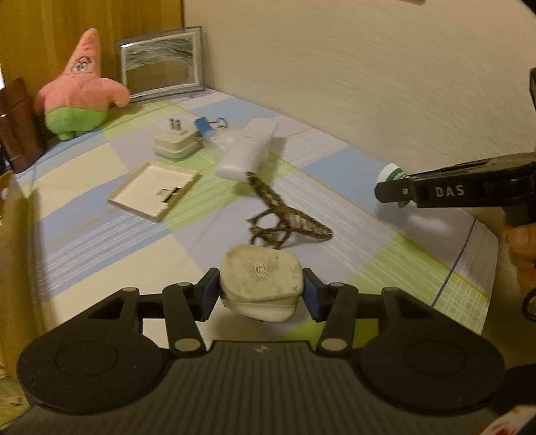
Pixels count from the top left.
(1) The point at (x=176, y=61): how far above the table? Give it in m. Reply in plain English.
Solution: Relative to the table, the height of the point at (x=176, y=61) is 0.090 metres.
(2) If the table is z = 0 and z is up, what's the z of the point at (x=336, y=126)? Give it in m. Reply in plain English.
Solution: Relative to the table, the height of the point at (x=336, y=126) is 0.015 metres.
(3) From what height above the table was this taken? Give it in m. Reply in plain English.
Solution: The camera is 0.177 metres above the table.
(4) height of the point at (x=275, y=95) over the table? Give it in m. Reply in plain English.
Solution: Relative to the table, the height of the point at (x=275, y=95) is 0.030 metres.
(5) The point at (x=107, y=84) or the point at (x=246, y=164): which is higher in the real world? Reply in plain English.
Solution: Of the point at (x=107, y=84) and the point at (x=246, y=164), the point at (x=107, y=84) is higher.
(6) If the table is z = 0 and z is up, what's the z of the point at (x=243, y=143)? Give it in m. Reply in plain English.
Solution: The point at (x=243, y=143) is 0.046 metres above the table.
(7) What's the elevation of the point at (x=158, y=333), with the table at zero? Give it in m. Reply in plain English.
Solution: Relative to the table, the height of the point at (x=158, y=333) is 0.000 metres.
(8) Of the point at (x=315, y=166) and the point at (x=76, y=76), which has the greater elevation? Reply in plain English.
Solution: Of the point at (x=315, y=166) and the point at (x=76, y=76), the point at (x=76, y=76) is higher.
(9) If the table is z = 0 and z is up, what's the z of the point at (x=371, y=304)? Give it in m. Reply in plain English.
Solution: Relative to the table, the height of the point at (x=371, y=304) is 0.090 metres.
